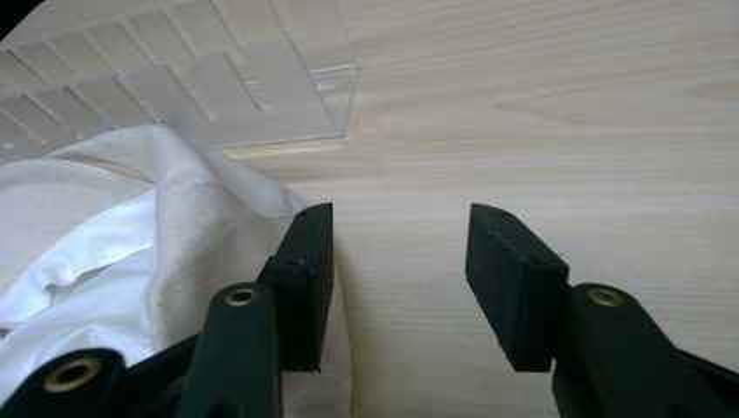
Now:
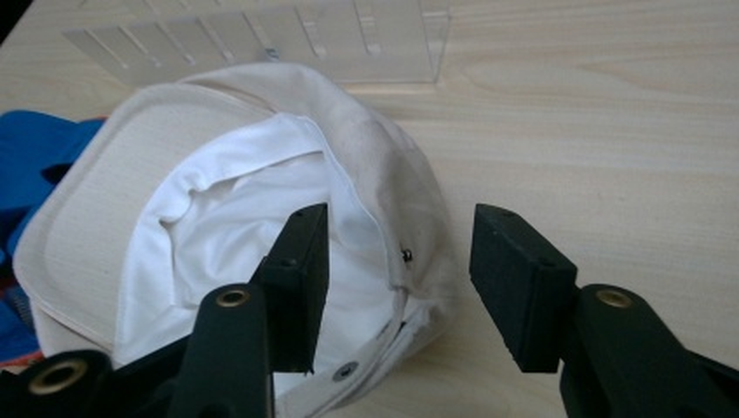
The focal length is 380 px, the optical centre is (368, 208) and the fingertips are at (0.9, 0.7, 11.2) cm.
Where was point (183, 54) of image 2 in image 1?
[70, 131]
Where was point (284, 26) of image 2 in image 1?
[169, 96]
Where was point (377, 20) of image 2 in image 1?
[261, 81]
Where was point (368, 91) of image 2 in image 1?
[271, 152]
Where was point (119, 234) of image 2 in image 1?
out of view
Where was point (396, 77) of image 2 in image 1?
[300, 136]
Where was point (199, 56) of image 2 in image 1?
[86, 131]
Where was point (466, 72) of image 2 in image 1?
[375, 123]
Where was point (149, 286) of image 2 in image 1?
out of view
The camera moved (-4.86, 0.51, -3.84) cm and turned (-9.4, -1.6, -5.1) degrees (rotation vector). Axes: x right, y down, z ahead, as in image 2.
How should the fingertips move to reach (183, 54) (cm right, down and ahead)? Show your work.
Same point in image 1: (70, 131)
Lens distortion: small
With the camera's turn undone = (70, 131) rotated by (9.4, 1.6, 5.1) degrees = (82, 39)
Parallax in x = 82 - 183 = -101 px
Pixels from centre = 82 - 368 = -286 px
Depth = (focal length * move right - pixels from centre * move ahead) / parallax = (380 * (-4.86) - (-286) * (-3.84)) / (-101) = (-1846.8 - 1098.24) / (-101) = -2945.04 / (-101) = 29.2 cm
Right of the camera = (x - centre x) * depth / focal length = (183 - 368) * 29.2 / 380 = -14.2 cm
Down from the camera = (y - centre y) * depth / focal length = (54 - 208) * 29.2 / 380 = -11.8 cm
From the fingertips = (right, down, depth) - fingertips = (-14.2, -11.8, 29.2) - (0.9, 0.7, 11.2) = (-15.1, -12.5, 18.0) cm
Is that point where the fingertips would close? no
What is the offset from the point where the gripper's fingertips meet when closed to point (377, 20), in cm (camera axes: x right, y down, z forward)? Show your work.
Same point in image 1: (261, 81)
Lens distortion: small
With the camera's turn undone = (261, 81) rotated by (9.4, 1.6, 5.1) degrees = (280, -1)
Parallax in x = 280 - 377 = -97 px
Pixels from centre = 280 - 368 = -88 px
Depth = (focal length * move right - pixels from centre * move ahead) / parallax = (380 * (-4.86) - (-88) * (-3.84)) / (-97) = (-1846.8 - 337.92) / (-97) = -2184.72 / (-97) = 22.5 cm
Right of the camera = (x - centre x) * depth / focal length = (377 - 368) * 22.5 / 380 = 0.5 cm
Down from the camera = (y - centre y) * depth / focal length = (20 - 208) * 22.5 / 380 = -11.1 cm
From the fingertips = (right, down, depth) - fingertips = (0.5, -11.1, 22.5) - (0.9, 0.7, 11.2) = (-0.4, -11.8, 11.3) cm
Is that point where the fingertips would close? no
